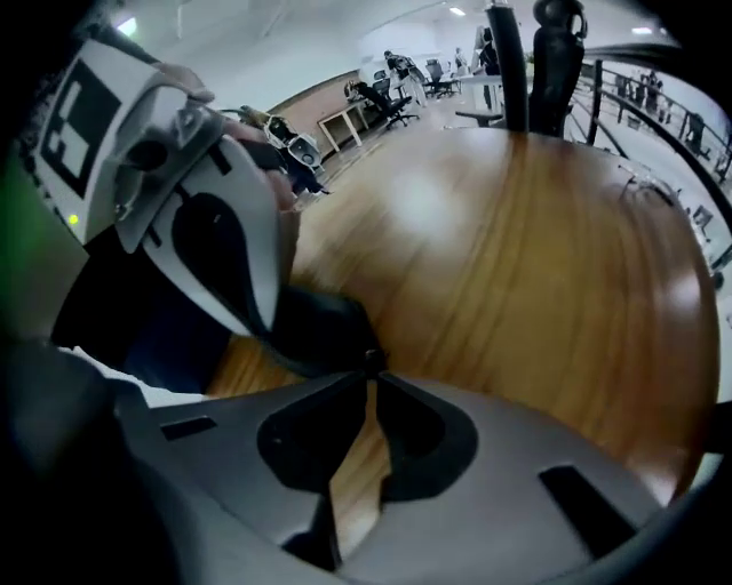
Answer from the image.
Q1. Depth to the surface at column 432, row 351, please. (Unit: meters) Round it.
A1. Around 0.12 meters.

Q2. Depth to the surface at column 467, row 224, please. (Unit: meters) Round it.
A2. Around 0.16 meters.

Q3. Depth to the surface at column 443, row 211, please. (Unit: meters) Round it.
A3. Around 0.18 meters.

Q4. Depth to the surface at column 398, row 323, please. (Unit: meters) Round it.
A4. Around 0.14 meters.

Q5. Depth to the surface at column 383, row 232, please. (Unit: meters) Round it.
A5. Around 0.21 meters.

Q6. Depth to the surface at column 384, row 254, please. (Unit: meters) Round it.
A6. Around 0.19 meters.

